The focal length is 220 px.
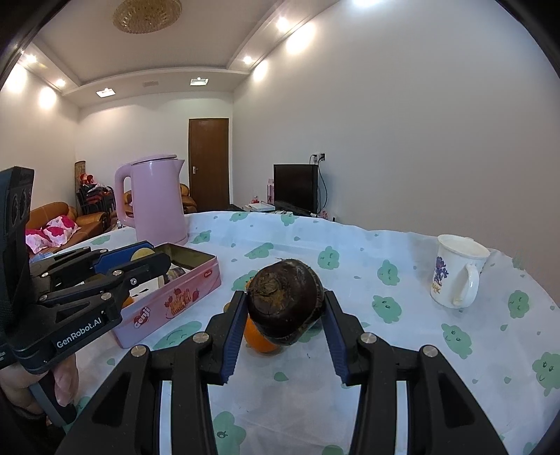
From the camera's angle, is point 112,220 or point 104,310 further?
point 112,220

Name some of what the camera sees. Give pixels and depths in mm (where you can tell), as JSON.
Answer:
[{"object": "dark brown round fruit", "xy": [285, 301], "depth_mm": 101}, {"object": "orange", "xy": [260, 341]}]

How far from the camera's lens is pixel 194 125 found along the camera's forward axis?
12.189 feet

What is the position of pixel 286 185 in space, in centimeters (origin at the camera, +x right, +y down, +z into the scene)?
(3.9, -58.5, 220.6)

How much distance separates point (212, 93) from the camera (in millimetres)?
3654

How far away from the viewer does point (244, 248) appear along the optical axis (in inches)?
18.85

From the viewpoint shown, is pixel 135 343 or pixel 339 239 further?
pixel 339 239

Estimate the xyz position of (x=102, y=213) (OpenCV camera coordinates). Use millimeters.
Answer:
(-2922, -450, 2533)

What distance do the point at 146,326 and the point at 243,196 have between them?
148.98 inches

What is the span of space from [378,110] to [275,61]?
198.6 centimetres

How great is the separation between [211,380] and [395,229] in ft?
4.910

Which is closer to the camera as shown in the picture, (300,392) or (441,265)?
(300,392)

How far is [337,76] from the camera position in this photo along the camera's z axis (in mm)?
1442

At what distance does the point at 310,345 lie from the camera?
0.215m

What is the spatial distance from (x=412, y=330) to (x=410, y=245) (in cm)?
21.3

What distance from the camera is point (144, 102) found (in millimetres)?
3008

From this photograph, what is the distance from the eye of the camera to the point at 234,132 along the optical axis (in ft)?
12.850

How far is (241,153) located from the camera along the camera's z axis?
12.013ft
